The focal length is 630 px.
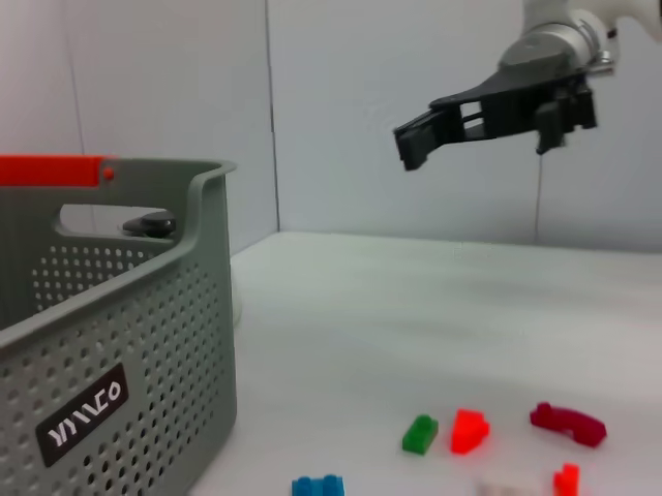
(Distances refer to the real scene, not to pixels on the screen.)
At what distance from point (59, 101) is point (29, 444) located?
40.9 centimetres

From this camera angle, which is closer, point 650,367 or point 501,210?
point 650,367

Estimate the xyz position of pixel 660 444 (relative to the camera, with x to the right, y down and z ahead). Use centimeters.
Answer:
(22.4, 12.8, 42.3)

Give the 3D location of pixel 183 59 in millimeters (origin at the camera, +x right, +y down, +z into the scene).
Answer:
(-164, -227, 743)

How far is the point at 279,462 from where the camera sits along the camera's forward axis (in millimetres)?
425

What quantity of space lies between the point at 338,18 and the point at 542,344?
0.530 meters

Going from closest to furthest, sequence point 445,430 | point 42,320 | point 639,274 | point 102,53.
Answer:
point 42,320
point 445,430
point 102,53
point 639,274

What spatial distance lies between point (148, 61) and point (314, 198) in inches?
13.83

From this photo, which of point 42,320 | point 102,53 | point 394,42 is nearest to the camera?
point 42,320

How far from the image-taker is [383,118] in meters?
0.892

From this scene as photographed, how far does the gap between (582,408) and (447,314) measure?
19.5cm

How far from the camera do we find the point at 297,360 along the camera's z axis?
0.565 meters

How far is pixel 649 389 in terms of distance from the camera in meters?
0.492

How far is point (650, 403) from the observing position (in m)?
0.472

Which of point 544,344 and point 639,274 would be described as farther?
point 639,274

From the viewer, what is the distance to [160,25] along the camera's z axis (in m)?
0.703

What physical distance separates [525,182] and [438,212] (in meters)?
0.126

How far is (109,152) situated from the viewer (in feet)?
2.132

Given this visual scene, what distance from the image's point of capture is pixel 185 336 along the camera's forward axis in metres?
0.376

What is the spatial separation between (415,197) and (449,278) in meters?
0.197

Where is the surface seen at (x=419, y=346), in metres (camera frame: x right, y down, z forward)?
(0.088, 0.087, 0.579)

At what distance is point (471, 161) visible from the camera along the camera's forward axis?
34.29 inches

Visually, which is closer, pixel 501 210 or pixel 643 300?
pixel 643 300
